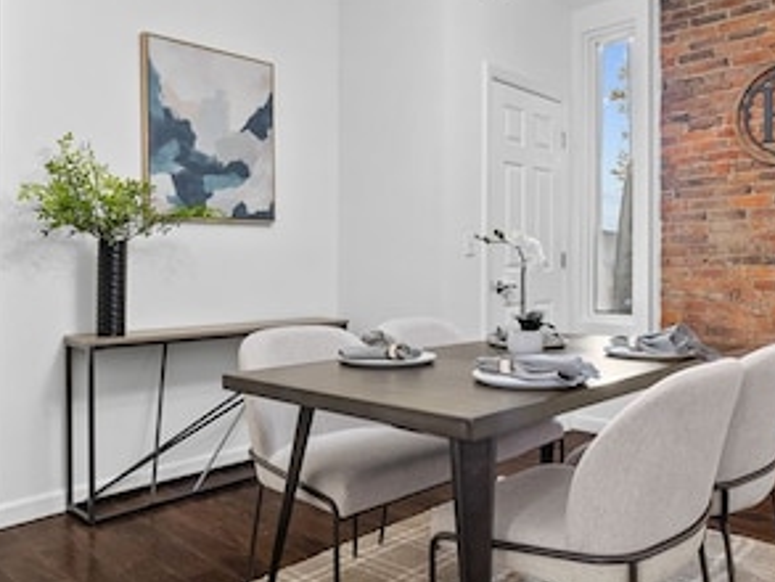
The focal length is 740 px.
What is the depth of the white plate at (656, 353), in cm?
228.6
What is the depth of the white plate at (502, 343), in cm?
243.4
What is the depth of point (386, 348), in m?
2.135
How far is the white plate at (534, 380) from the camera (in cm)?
171.7
